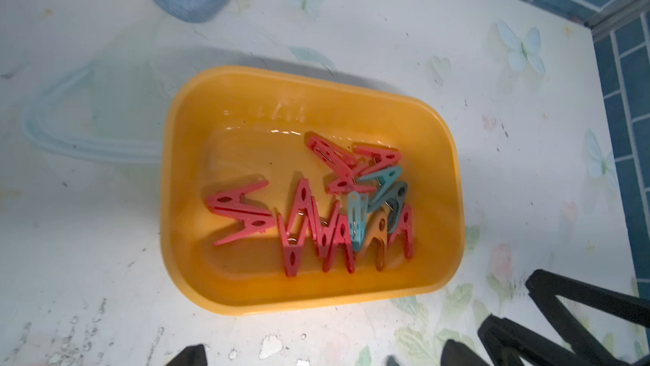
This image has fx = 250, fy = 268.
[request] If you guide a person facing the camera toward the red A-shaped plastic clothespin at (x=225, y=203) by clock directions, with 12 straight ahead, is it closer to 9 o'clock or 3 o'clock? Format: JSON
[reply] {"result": "3 o'clock"}
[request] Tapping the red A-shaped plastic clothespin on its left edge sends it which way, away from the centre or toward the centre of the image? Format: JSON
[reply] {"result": "toward the centre"}
